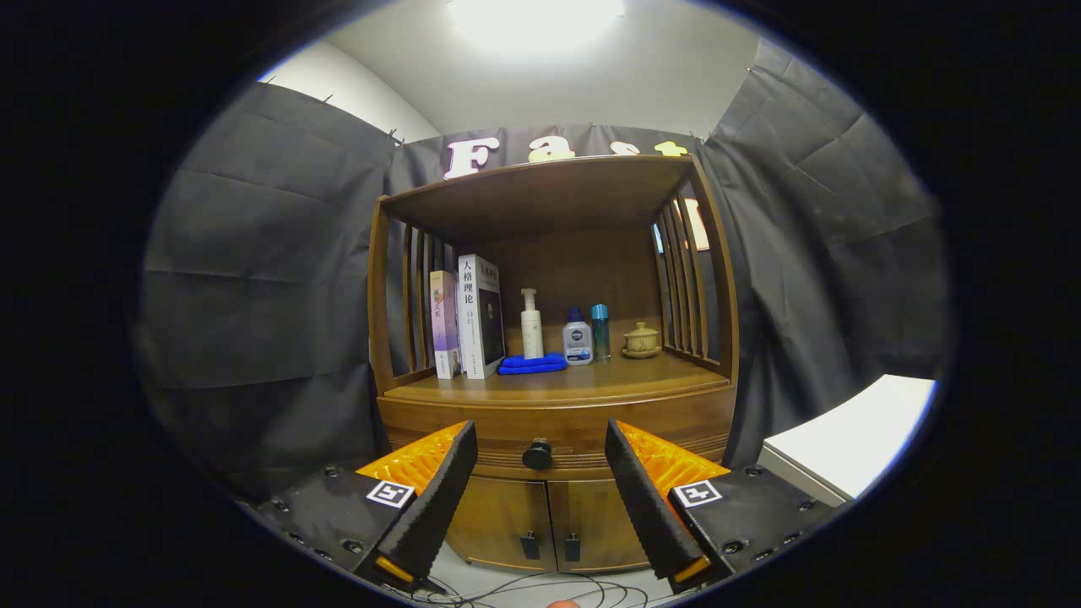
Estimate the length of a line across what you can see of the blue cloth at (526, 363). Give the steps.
True size ≈ 12.8 cm
Edge pixels: (500, 366), (565, 361)
Size in pixels = √((565 − 500)² + (366 − 361)²) = 65 px
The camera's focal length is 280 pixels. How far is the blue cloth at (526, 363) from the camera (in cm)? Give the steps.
Depth = focal length × true size ÷ size in pixels = 280 × 12.8 ÷ 65 = 55.1 cm
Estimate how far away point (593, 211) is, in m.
0.567
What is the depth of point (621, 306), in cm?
67.8
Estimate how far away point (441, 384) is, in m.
0.450
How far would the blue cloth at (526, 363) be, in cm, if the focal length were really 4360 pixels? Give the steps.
Depth = focal length × true size ÷ size in pixels = 4360 × 12.8 ÷ 65 = 858.6 cm
